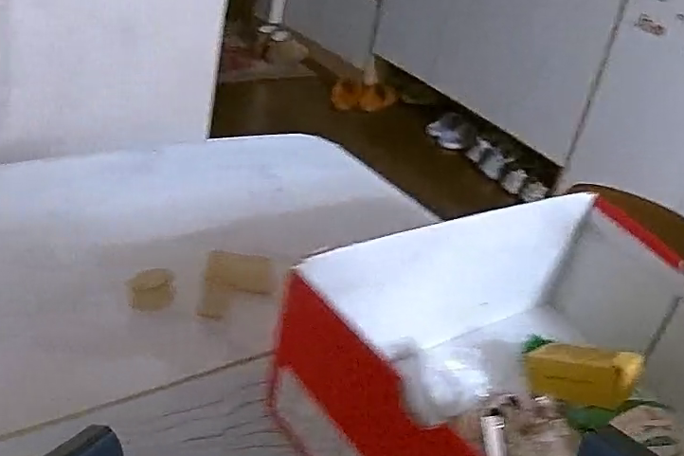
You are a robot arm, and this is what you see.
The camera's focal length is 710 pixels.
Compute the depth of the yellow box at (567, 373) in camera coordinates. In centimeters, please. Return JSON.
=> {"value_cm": 46.1}
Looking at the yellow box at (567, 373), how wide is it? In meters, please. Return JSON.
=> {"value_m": 0.039}
